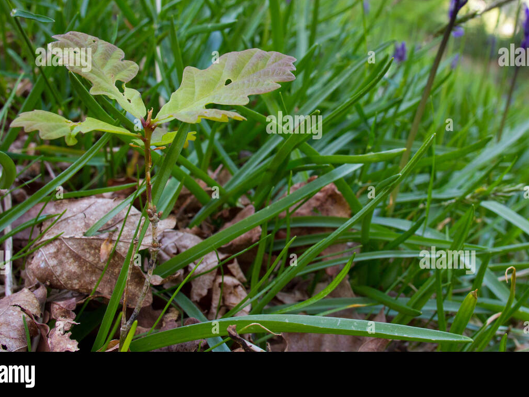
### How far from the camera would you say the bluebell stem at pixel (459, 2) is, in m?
Around 0.314 metres.

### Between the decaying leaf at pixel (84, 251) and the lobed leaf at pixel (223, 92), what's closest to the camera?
Should be the lobed leaf.

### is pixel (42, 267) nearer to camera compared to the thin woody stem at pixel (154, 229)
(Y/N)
N.

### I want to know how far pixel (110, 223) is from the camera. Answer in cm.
Around 29.0 centimetres.

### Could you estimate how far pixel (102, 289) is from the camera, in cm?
Depth: 27.4 centimetres.

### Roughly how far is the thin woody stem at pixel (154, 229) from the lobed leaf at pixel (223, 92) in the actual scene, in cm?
The distance is about 6.4 centimetres.

